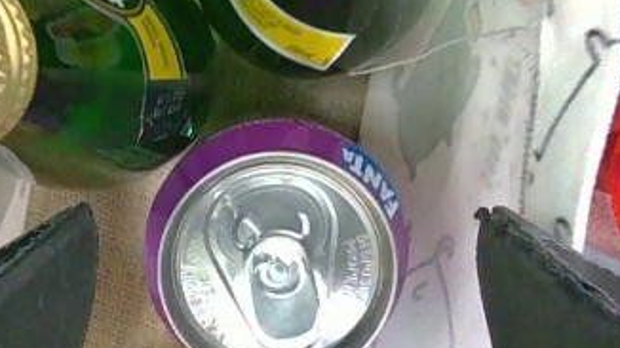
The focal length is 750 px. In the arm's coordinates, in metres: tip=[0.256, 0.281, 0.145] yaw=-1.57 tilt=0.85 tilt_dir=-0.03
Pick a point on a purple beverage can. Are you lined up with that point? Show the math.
Purple beverage can: pixel (276, 223)
Spot straight below the gripper: (282, 221)
Error right in the image ≈ -0.002 m
Error up in the image ≈ 0.000 m
Image right, in the arm's axes = (cos(yaw), sin(yaw)) = (cos(-1.57), sin(-1.57)) = (0.001, -1.000)
Image up, in the arm's axes = (-sin(yaw), cos(yaw)) = (1.000, 0.001)
Move = error right * image right + error up * image up = -0.002 * (0.001, -1.000) + 0.000 * (1.000, 0.001) = (0.000, 0.002) m
Target = tip + move = (0.256, 0.281) + (0.000, 0.002) = (0.256, 0.283) m
Length of the move = sqrt(0.000^2 + 0.002^2) = 0.002 m
Lined up (within 0.02 m)? 0.002 < 0.02, so yes
